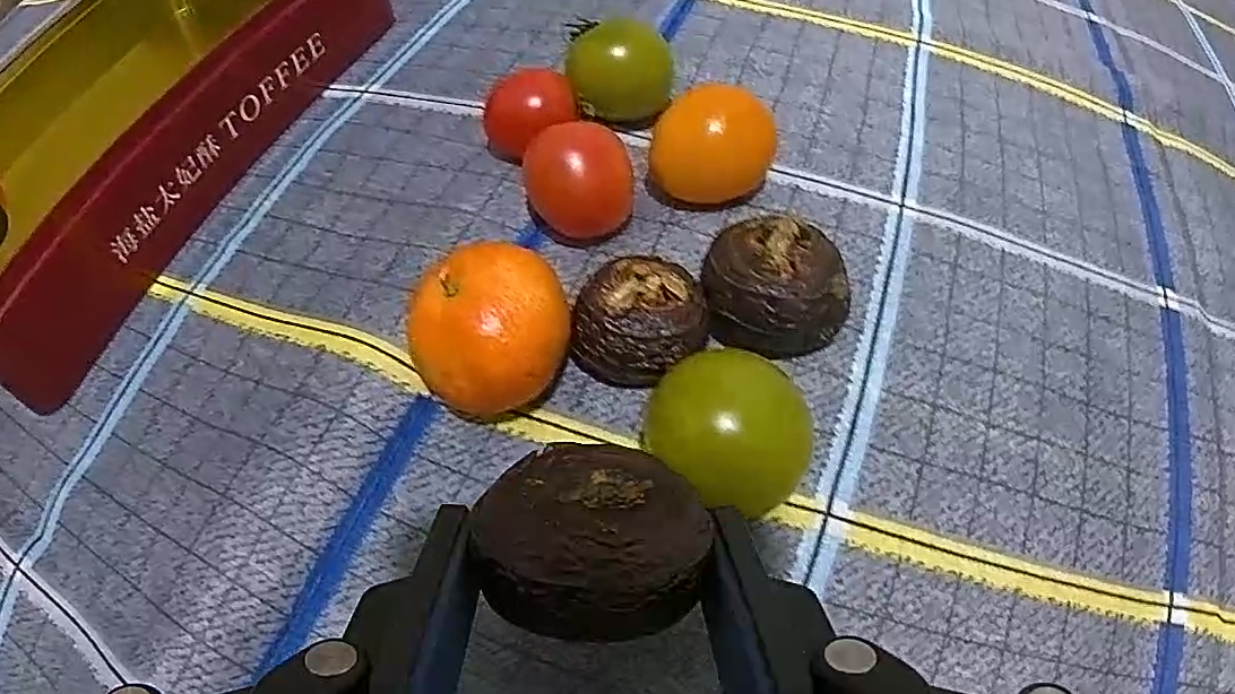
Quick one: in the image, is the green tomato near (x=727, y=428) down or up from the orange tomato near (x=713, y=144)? down
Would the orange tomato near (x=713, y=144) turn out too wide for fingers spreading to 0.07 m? no
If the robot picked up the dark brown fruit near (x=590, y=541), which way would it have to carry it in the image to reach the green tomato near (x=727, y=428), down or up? up
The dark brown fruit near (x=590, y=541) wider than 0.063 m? no
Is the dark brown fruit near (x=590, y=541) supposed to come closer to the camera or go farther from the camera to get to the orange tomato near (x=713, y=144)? farther
